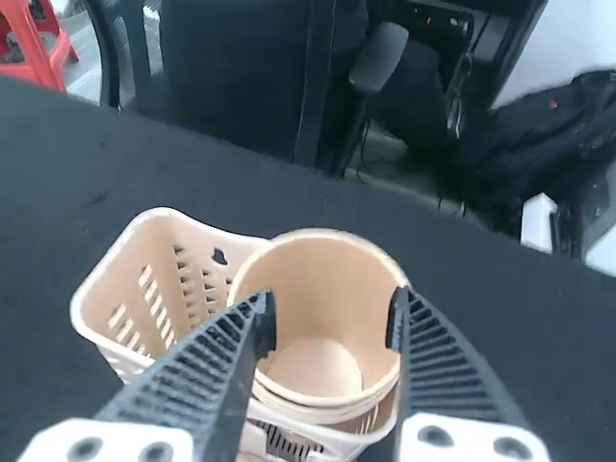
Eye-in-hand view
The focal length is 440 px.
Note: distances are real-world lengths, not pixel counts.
Between pixel x=111, y=60 and pixel x=79, y=186, the distance is 41.8 cm.
Looking at pixel x=25, y=409 and pixel x=79, y=186, what sits nearer the lens is pixel x=25, y=409.
Looking through the camera, pixel x=111, y=60 is about 73.7 cm away.
Comparing pixel x=484, y=292 and pixel x=90, y=291, the more distant object is pixel x=484, y=292.
The estimated depth of pixel x=433, y=212 from the camera is 42.9 cm.
Pixel x=286, y=120 lies at roughly 69.6 cm from the camera.
Taking depth into account, pixel x=484, y=292 and pixel x=286, y=120 are 42.8 cm apart.
